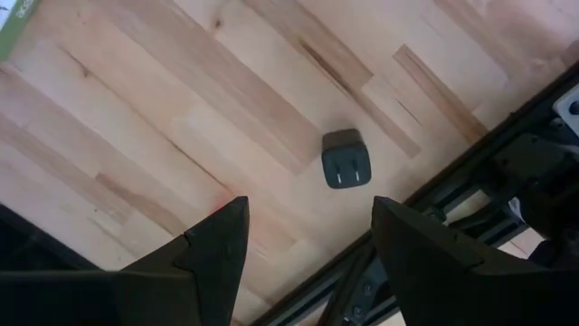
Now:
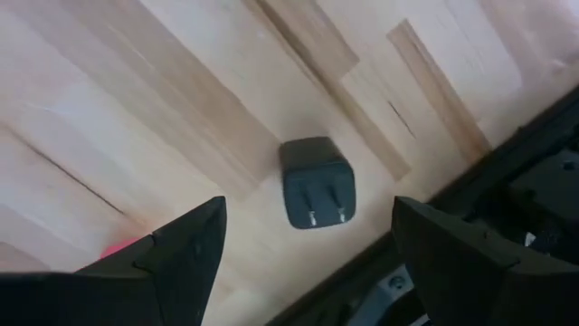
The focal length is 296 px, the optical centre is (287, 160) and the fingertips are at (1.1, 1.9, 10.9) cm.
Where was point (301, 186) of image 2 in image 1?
[334, 162]
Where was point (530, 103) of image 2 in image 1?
[517, 94]
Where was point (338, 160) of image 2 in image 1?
[358, 143]
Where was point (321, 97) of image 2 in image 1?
[348, 101]
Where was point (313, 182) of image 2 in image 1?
[342, 158]
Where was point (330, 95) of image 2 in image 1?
[355, 100]
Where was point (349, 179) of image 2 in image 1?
[365, 155]
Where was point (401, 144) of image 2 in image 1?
[411, 131]
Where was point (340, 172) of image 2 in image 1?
[359, 151]
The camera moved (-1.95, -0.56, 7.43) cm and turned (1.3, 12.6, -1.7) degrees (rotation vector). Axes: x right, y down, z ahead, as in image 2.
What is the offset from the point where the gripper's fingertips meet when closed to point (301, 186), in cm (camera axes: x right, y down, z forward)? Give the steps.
In image 1: (334, 162)
Lens distortion: small
Corrected for the turn = (334, 162) rotated by (-1.3, -12.6, 1.7) degrees = (268, 169)
Parallax in x = 268 - 301 = -33 px
Pixels from centre = 268 - 287 = -19 px
Depth = (focal length * move right - pixels from centre * move ahead) / parallax = (296 * (-1.95) - (-19) * 7.43) / (-33) = (-577.2 - (-141.17)) / (-33) = -436.03 / (-33) = 13.2 cm
Right of the camera = (x - centre x) * depth / focal length = (301 - 287) * 13.2 / 296 = 0.6 cm
Down from the camera = (y - centre y) * depth / focal length = (186 - 160) * 13.2 / 296 = 1.2 cm
From the fingertips = (right, down, depth) - fingertips = (0.6, 1.2, 13.2) - (1.1, 1.9, 10.9) = (-0.5, -0.7, 2.3) cm
Between the fingers? no
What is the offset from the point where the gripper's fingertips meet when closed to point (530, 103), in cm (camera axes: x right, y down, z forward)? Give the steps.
In image 1: (517, 94)
Lens distortion: small
Corrected for the turn = (517, 94) rotated by (-1.3, -12.6, 1.7) degrees = (427, 114)
Parallax in x = 427 - 530 = -103 px
Pixels from centre = 427 - 287 = 140 px
Depth = (focal length * move right - pixels from centre * move ahead) / parallax = (296 * (-1.95) - 140 * 7.43) / (-103) = (-577.2 - 1040.2) / (-103) = -1617.4 / (-103) = 15.7 cm
Right of the camera ≈ 13.1 cm
Down from the camera ≈ -3.1 cm
From the fingertips = (right, down, depth) - fingertips = (13.1, -3.1, 15.7) - (1.1, 1.9, 10.9) = (12.0, -5.0, 4.8) cm
Between the fingers? no
